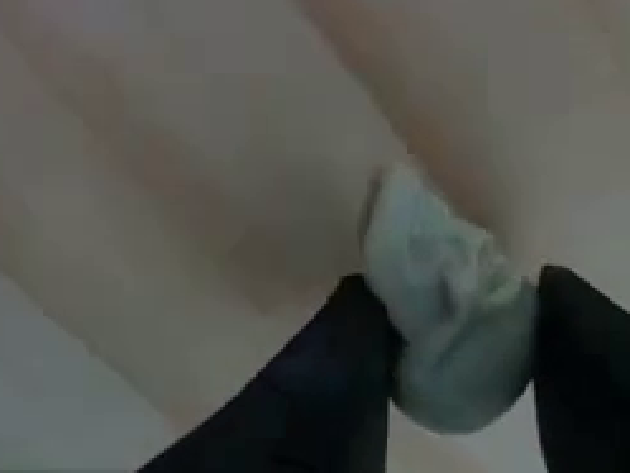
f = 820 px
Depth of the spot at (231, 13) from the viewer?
99 mm
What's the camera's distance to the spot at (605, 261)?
119 mm
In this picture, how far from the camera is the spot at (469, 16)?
102 mm
